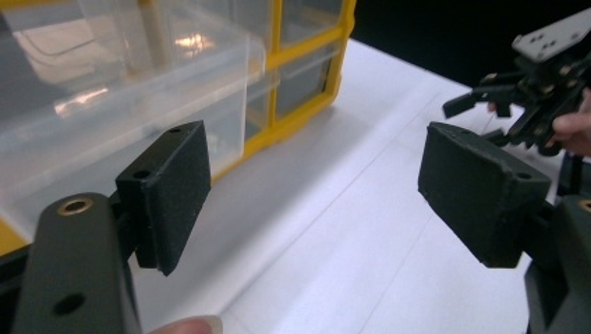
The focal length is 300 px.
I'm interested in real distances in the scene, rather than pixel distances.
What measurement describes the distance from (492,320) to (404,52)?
2.567ft

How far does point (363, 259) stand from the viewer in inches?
11.34

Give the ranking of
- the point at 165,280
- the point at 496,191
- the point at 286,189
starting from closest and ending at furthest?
the point at 496,191 < the point at 165,280 < the point at 286,189

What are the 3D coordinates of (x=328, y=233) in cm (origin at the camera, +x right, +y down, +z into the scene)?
(3.3, 6.6, 30.4)

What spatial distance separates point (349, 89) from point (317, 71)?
0.117m

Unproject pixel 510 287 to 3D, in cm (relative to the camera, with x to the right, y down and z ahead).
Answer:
(20.5, 11.5, 28.6)

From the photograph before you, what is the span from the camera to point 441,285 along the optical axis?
279 mm

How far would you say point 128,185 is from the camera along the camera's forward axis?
0.072 meters

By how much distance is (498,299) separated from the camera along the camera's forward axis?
275mm

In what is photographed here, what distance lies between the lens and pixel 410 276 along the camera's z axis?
28.2 centimetres

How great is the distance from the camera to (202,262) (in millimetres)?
269

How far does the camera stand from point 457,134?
0.313ft

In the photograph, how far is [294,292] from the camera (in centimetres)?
25.8

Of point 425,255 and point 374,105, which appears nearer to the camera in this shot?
point 425,255

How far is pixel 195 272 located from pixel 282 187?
12.7cm

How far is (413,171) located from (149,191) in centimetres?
36.0

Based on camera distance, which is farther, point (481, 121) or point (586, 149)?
point (481, 121)
